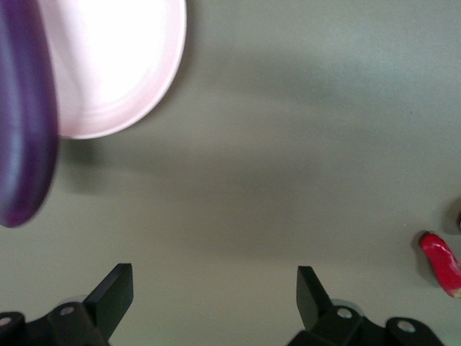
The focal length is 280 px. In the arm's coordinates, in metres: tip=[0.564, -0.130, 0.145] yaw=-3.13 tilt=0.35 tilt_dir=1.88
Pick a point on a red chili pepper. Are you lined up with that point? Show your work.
Red chili pepper: pixel (445, 264)
Where the gripper would land: (207, 176)
Offset right in the picture ~ 0.303 m
Offset up in the picture ~ -0.137 m
Picture right, in the arm's axes = (cos(yaw), sin(yaw)) = (cos(-3.13), sin(-3.13)) = (-1.000, -0.012)
Picture up, in the arm's axes = (-sin(yaw), cos(yaw)) = (0.012, -1.000)
Move = offset right * picture right + offset up * picture up = 0.303 * (-1.000, -0.012) + (-0.137) * (0.012, -1.000) = (-0.305, 0.133) m
New position = tip + move = (0.564, -0.130) + (-0.305, 0.133) = (0.259, 0.003) m
Length of the move = sqrt((-0.305)**2 + 0.133**2) = 0.333 m
Lined up (within 0.02 m)? 0.333 >= 0.02, so no
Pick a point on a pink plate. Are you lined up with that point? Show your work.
Pink plate: pixel (116, 48)
Where the gripper would land: (207, 176)
Offset right in the picture ~ -0.071 m
Offset up in the picture ~ 0.128 m
Picture right, in the arm's axes = (cos(yaw), sin(yaw)) = (cos(-3.13), sin(-3.13)) = (-1.000, -0.012)
Picture up, in the arm's axes = (-sin(yaw), cos(yaw)) = (0.012, -1.000)
Move = offset right * picture right + offset up * picture up = -0.071 * (-1.000, -0.012) + 0.128 * (0.012, -1.000) = (0.073, -0.127) m
New position = tip + move = (0.564, -0.130) + (0.073, -0.127) = (0.637, -0.257) m
Length of the move = sqrt(0.073**2 + (-0.127)**2) = 0.146 m
Lined up (within 0.02 m)? 0.146 >= 0.02, so no
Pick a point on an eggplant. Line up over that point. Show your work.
Eggplant: pixel (29, 137)
Where the gripper would land: (207, 176)
Offset right in the picture ~ -0.129 m
Offset up in the picture ~ 0.069 m
Picture right, in the arm's axes = (cos(yaw), sin(yaw)) = (cos(-3.13), sin(-3.13)) = (-1.000, -0.012)
Picture up, in the arm's axes = (-sin(yaw), cos(yaw)) = (0.012, -1.000)
Move = offset right * picture right + offset up * picture up = -0.129 * (-1.000, -0.012) + 0.069 * (0.012, -1.000) = (0.130, -0.067) m
New position = tip + move = (0.564, -0.130) + (0.130, -0.067) = (0.694, -0.197) m
Length of the move = sqrt(0.130**2 + (-0.067)**2) = 0.146 m
Already lined up (within 0.02 m)? 0.146 >= 0.02, so no
